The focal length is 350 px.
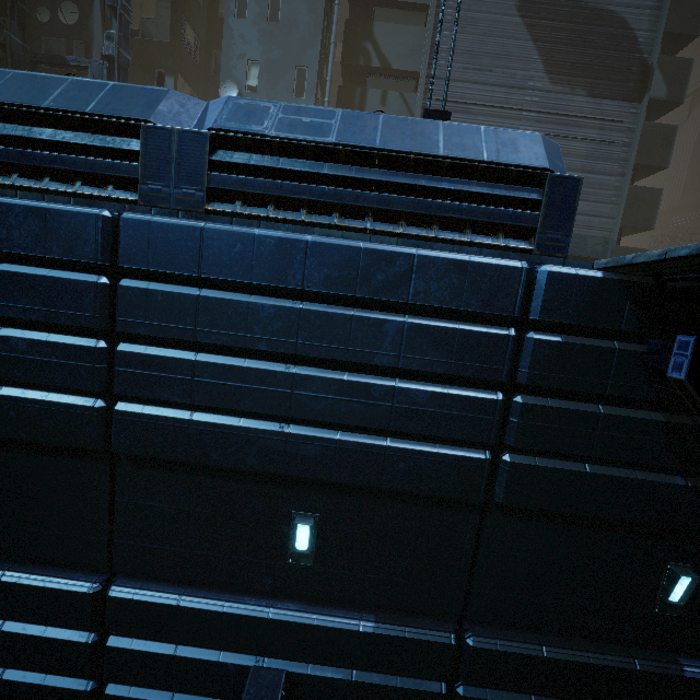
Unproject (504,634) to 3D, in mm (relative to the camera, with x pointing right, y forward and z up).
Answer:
(2586, 5848, -4760)

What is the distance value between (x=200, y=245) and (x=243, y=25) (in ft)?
57.4

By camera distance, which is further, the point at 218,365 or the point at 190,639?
the point at 190,639

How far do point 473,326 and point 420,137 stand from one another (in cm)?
302

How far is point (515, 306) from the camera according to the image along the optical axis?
4918mm

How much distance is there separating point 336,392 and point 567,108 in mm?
17060

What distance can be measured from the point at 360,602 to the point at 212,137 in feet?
25.3

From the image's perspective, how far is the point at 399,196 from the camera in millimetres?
5191

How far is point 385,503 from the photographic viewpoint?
18.4 ft

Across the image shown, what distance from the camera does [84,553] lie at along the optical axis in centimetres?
590

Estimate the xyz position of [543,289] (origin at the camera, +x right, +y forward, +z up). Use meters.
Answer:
(2.69, 4.88, 0.85)

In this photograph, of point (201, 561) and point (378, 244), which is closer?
point (378, 244)

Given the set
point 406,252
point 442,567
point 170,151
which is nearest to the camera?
point 406,252

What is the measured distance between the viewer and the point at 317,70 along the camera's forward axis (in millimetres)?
16109

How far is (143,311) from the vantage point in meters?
5.09

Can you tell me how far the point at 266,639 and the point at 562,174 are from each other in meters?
8.59

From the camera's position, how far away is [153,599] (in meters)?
5.75

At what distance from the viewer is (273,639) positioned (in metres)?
5.76

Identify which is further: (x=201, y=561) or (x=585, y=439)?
(x=201, y=561)

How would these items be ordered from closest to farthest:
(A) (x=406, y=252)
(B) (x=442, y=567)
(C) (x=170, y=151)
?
(A) (x=406, y=252), (C) (x=170, y=151), (B) (x=442, y=567)

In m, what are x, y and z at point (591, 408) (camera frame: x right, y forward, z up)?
(3.52, 5.11, -0.85)

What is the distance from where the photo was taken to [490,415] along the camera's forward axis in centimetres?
514

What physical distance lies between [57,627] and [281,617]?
3.91 meters
